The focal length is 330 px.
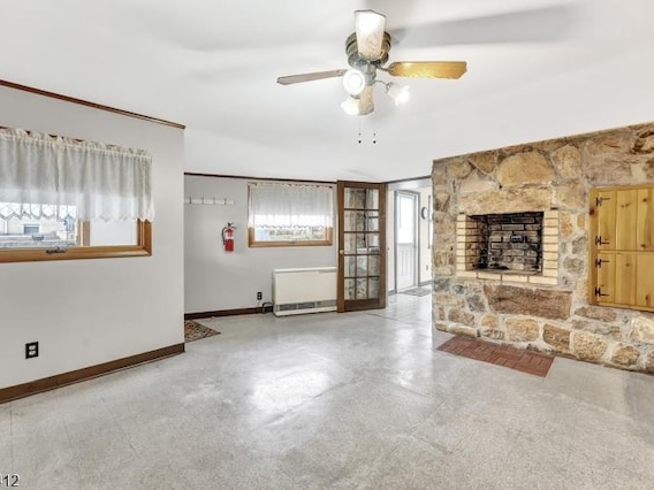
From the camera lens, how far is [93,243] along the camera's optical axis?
288cm

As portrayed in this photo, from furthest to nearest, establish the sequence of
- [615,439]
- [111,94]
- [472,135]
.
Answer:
[472,135]
[111,94]
[615,439]

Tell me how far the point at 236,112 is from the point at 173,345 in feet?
7.74

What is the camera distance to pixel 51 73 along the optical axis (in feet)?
7.26

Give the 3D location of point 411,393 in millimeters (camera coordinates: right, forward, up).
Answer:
(664, 2589, -1169)

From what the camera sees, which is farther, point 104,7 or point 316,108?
point 316,108

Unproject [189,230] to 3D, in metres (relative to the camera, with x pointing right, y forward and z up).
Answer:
(-2.05, 4.90, 0.22)

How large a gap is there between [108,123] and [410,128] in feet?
8.85

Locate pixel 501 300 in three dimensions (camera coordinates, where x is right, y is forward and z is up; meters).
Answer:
(1.99, 3.76, -0.64)

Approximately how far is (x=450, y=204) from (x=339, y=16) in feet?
9.93

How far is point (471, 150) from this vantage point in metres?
3.80

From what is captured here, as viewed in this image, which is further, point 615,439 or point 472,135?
point 472,135

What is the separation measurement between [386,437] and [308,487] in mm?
609

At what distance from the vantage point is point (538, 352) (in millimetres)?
3497

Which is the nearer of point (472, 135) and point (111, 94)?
point (111, 94)

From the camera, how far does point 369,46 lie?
1499mm

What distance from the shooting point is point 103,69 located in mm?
2145

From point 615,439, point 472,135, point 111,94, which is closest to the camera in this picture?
point 615,439

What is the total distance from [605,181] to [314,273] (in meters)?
3.73

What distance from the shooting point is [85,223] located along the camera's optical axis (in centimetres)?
284

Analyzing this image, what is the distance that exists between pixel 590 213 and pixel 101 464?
14.0 ft

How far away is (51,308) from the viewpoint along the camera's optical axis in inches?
102

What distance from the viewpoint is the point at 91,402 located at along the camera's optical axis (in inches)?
95.4
